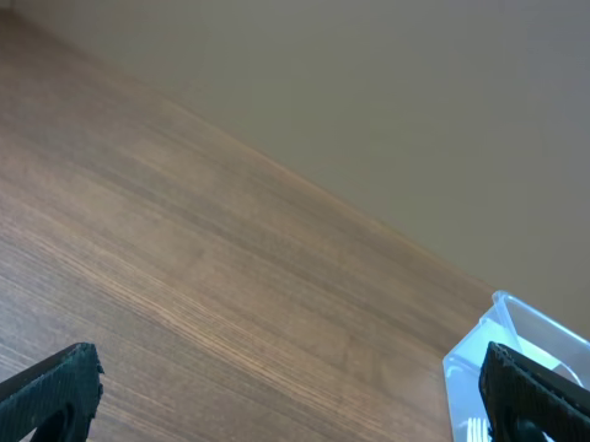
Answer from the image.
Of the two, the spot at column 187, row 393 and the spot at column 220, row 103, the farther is the spot at column 220, row 103.
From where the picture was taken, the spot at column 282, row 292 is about 39.0 centimeters away.
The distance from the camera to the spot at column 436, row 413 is 36.6 centimeters.
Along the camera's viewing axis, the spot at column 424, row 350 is 43.1 centimeters out.
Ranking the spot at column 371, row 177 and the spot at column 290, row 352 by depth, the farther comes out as the spot at column 371, row 177.
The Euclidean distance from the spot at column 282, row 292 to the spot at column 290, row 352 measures 6.9 centimeters.
